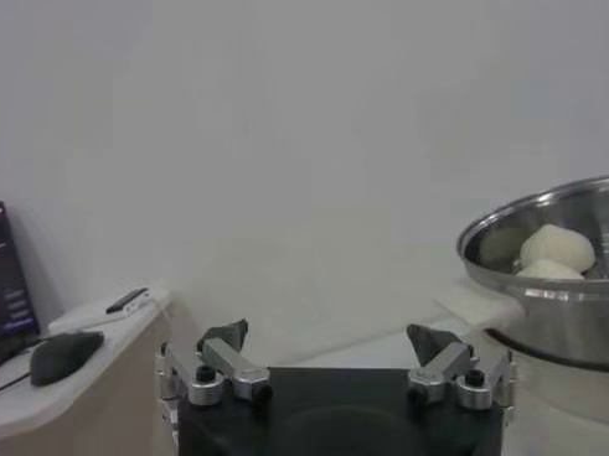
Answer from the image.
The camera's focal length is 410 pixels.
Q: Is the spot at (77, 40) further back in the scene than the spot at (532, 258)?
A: yes
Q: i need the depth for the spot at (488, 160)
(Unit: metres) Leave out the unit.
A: 0.673
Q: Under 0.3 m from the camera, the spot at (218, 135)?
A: no
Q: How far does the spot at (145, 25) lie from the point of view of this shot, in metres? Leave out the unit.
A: 0.675
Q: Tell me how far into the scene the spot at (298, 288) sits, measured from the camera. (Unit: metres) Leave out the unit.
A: 0.740
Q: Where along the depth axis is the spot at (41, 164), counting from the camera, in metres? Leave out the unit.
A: 0.734
